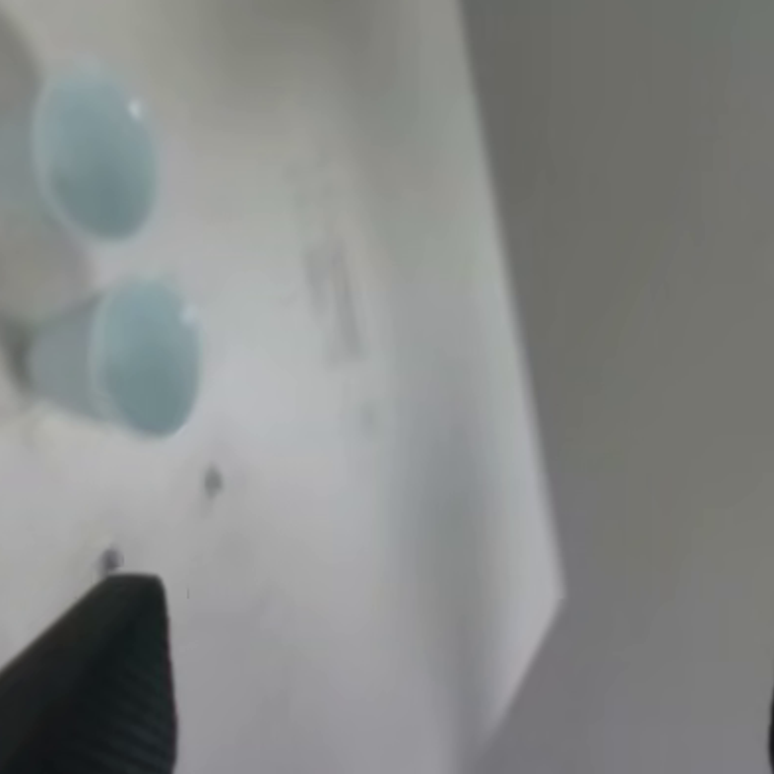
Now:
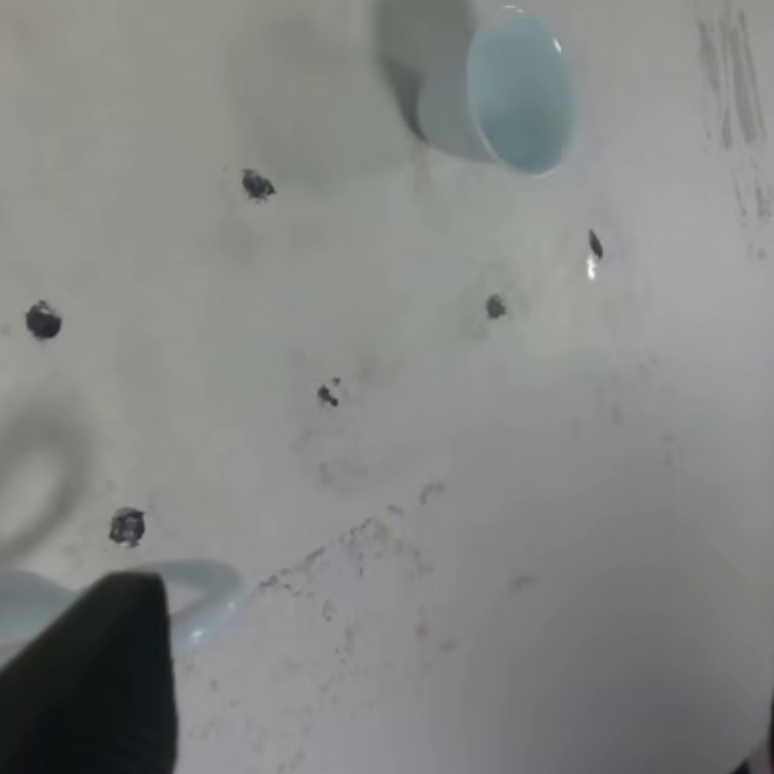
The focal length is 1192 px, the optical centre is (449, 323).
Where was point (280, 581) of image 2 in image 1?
out of view
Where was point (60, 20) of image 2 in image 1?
out of view
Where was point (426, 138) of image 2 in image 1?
[37, 390]
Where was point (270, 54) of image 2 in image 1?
out of view
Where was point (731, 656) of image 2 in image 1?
out of view
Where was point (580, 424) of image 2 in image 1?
[195, 670]
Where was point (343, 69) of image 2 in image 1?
out of view
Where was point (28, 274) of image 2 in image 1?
out of view
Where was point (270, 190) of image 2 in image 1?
out of view
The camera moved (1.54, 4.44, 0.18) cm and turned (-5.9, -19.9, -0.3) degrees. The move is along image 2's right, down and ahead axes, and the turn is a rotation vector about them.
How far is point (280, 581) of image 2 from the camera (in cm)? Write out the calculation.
In image 1: out of view, so can't triangulate
Depth by eye ≈ 36.6 cm
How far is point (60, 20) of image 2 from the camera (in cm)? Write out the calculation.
In image 1: out of view, so can't triangulate
Depth by eye ≈ 31.7 cm
